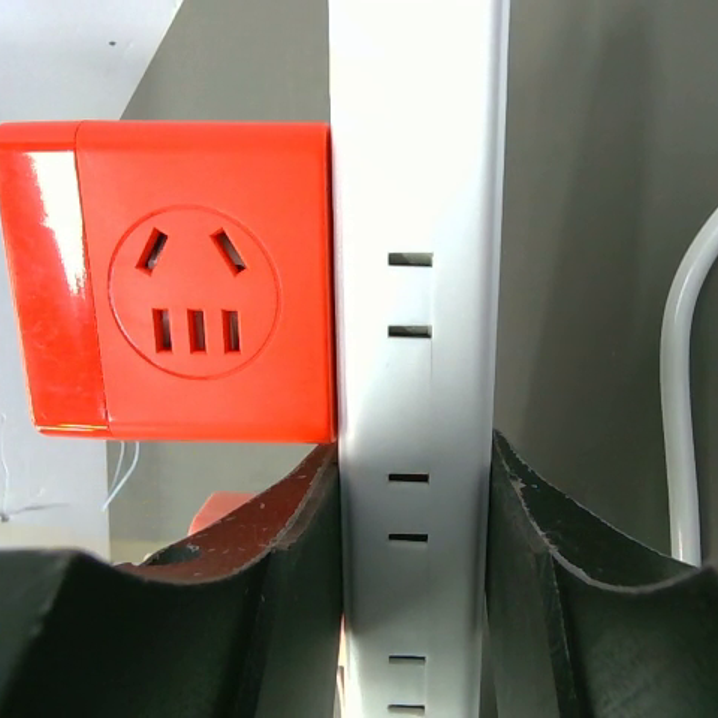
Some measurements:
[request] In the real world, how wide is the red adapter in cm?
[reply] Approx. 5.9cm
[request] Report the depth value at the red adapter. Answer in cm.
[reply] Approx. 10.4cm
